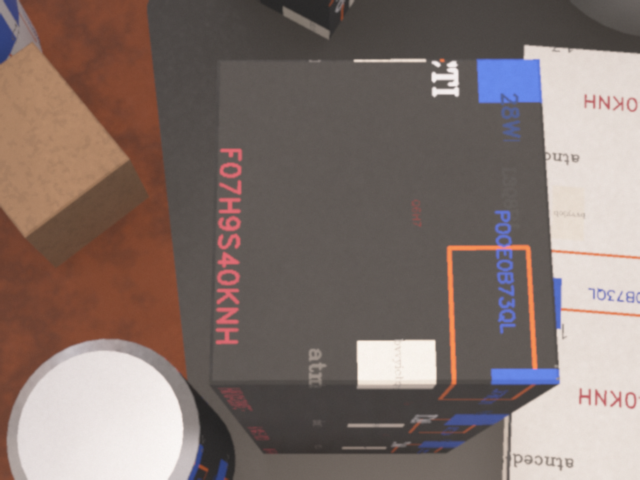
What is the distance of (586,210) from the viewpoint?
42.4 centimetres

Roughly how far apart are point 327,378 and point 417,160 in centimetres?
5.1

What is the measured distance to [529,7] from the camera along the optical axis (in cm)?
46.8

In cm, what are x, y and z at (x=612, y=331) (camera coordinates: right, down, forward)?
(11.4, 3.6, 41.1)

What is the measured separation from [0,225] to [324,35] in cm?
16.1

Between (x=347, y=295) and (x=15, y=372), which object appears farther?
(x=15, y=372)

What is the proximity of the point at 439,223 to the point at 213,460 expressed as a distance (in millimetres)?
143

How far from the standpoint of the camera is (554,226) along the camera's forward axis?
0.42m

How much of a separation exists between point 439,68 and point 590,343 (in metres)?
0.21

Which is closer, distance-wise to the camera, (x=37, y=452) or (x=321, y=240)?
(x=321, y=240)

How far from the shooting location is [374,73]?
0.23 meters

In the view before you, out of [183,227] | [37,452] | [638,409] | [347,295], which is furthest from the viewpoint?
[183,227]

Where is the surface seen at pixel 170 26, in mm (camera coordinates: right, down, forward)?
(-66, -94, 466)

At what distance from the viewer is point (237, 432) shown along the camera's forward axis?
419 mm

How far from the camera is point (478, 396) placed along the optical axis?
0.24 meters

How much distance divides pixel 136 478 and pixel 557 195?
0.22 m

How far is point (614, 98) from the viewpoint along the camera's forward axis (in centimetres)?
43.7

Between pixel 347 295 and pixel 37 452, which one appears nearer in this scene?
pixel 347 295

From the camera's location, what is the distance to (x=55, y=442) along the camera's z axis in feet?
0.94

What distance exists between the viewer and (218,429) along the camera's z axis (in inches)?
13.88

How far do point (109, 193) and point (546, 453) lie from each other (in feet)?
0.64

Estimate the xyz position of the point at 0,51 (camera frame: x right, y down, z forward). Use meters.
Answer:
(-0.125, -0.074, 0.411)

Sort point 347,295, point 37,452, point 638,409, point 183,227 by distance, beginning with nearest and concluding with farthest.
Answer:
point 347,295 → point 37,452 → point 638,409 → point 183,227
